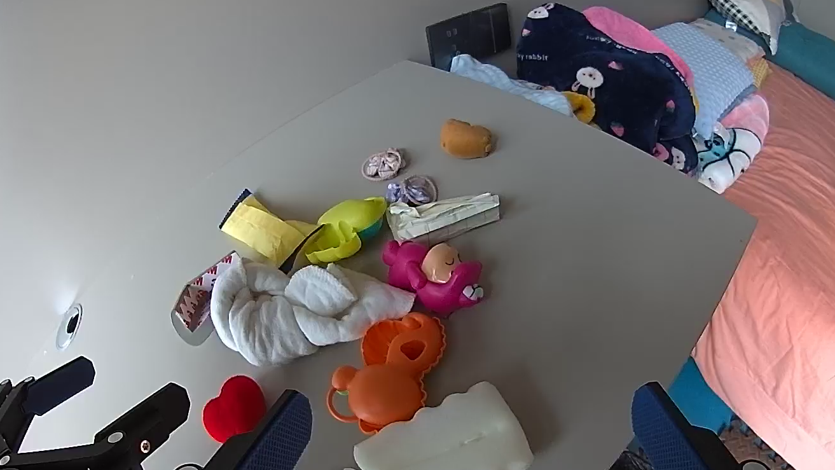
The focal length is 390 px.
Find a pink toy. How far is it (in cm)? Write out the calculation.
Location: (444, 282)
Opposite edges: (418, 299), (449, 245)
Span in the image = √((449 - 418)² + (299 - 245)²) = 62 px
Real span ≈ 3.7 cm
Depth = focal length × real span / span in the image = 390 × 3.7 / 62 = 23.3 cm
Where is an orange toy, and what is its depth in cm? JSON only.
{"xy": [401, 351], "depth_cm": 21.0}
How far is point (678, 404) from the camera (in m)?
0.884
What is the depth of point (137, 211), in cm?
33.6
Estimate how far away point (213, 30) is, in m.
0.295
